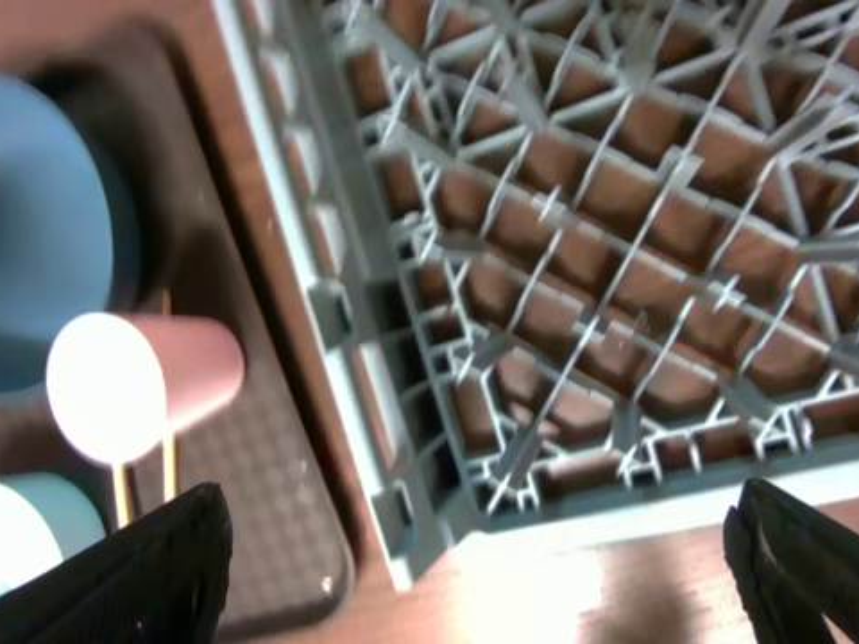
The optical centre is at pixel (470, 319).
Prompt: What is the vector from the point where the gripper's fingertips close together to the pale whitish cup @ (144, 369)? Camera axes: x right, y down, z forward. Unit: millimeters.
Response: [-168, -9, 202]

